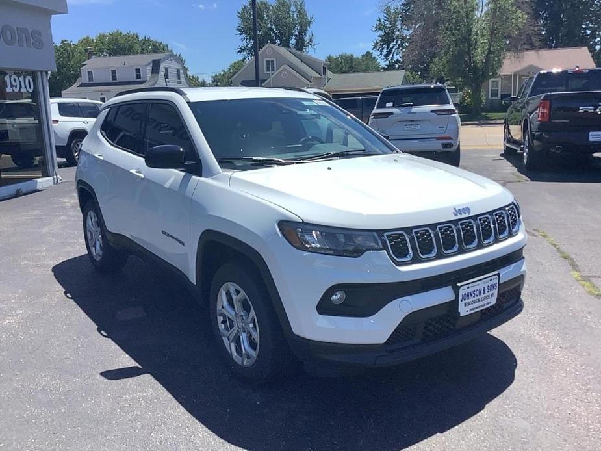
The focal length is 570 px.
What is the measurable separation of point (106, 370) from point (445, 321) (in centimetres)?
234

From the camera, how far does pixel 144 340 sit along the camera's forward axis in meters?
4.44

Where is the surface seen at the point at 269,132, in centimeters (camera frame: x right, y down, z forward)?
(-24, -72, 442)

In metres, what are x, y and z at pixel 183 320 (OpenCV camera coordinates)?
(-0.99, 0.80, 4.84)

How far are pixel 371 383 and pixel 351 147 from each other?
1.92 m

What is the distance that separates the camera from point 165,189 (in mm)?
4309

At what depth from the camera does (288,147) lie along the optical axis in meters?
4.37

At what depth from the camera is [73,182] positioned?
42.9ft

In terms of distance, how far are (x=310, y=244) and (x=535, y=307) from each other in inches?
105

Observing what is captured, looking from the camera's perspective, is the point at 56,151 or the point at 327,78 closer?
the point at 56,151

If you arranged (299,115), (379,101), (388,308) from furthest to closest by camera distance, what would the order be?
(379,101)
(299,115)
(388,308)

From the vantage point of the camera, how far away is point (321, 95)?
563 centimetres

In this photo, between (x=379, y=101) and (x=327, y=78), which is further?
(x=327, y=78)

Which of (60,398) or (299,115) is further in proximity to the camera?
(299,115)

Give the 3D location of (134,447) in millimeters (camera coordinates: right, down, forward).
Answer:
(-898, 1198, 3072)

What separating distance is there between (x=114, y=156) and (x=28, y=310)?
5.26 feet

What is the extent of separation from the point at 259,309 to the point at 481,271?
1.32 m

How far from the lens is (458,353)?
13.1ft

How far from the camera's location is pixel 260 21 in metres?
74.9

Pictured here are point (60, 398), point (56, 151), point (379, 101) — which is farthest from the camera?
point (56, 151)

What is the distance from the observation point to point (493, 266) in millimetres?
3412

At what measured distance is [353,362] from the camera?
302 cm

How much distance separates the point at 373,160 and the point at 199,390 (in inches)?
80.7
